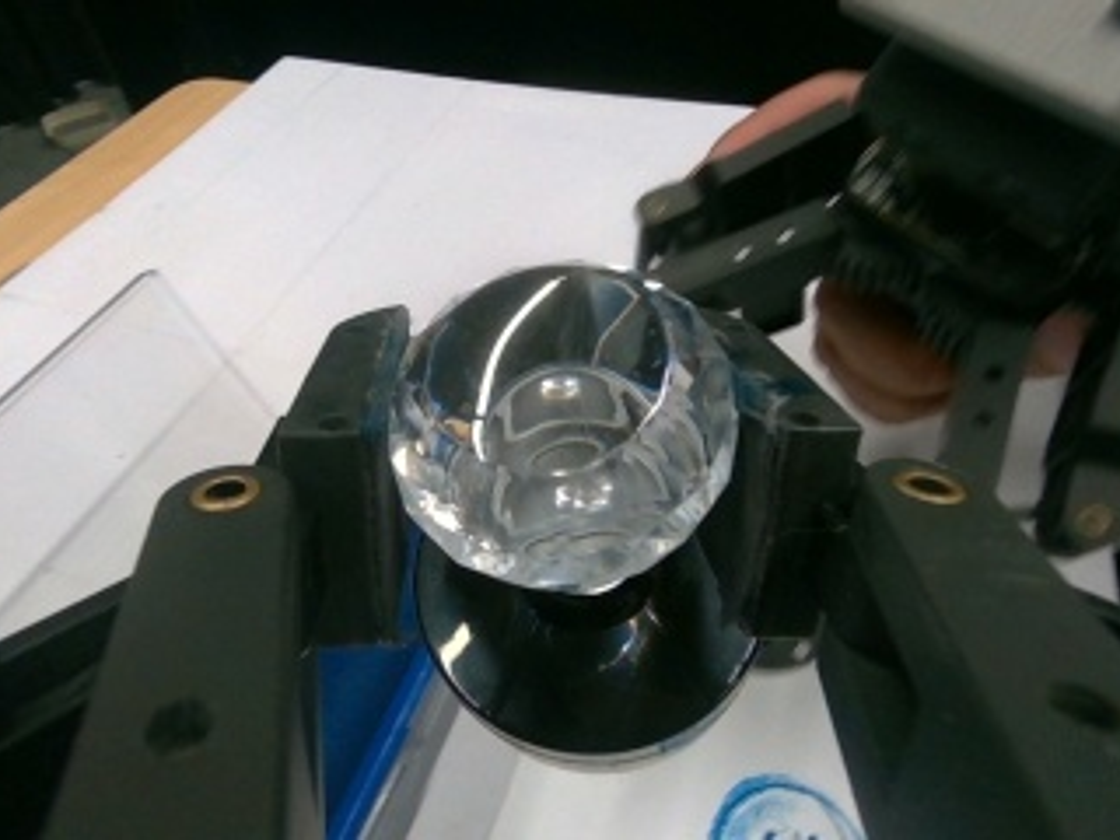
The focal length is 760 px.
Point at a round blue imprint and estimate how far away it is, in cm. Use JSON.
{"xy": [761, 799], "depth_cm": 20.6}
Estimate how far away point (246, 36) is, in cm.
100.9
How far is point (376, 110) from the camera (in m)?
0.498
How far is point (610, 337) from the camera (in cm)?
8.5
